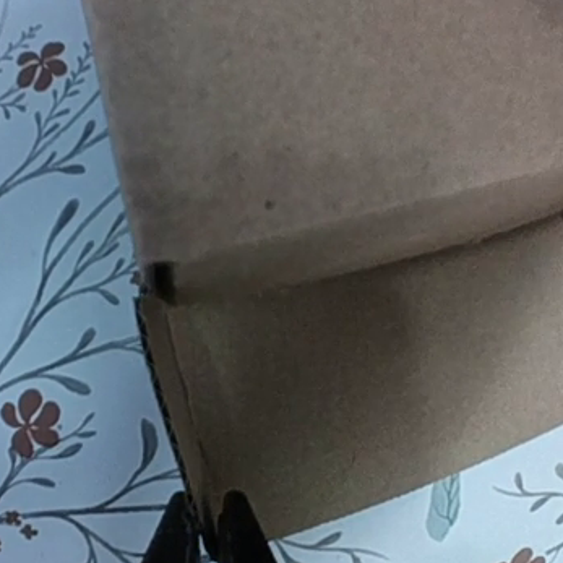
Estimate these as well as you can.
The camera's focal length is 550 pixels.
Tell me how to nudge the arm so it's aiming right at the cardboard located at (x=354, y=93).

right by 1.6 centimetres and up by 7.6 centimetres

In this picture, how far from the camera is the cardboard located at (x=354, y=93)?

5.9 centimetres

